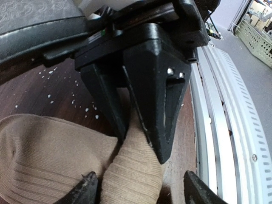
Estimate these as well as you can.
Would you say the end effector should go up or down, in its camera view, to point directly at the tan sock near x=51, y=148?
up
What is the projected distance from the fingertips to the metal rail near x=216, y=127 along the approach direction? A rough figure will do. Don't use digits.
seven centimetres
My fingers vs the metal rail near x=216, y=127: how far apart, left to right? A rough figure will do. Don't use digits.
nine centimetres right
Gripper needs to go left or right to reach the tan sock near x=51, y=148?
left
